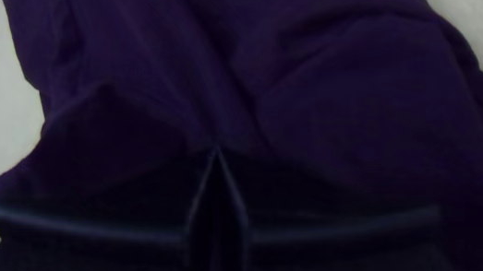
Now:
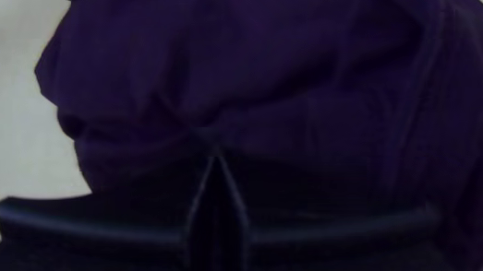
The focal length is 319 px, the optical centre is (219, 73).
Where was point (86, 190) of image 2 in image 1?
hidden
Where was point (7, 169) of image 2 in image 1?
out of view
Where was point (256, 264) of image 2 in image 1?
on the gripper
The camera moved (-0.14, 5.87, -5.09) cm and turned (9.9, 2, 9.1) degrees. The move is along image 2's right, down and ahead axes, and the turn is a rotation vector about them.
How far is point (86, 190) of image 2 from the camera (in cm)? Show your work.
Match in image 1: hidden, so can't triangulate
Depth ≈ 21.5 cm
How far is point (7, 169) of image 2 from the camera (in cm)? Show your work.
Match in image 1: out of view, so can't triangulate
Depth ≈ 29.8 cm
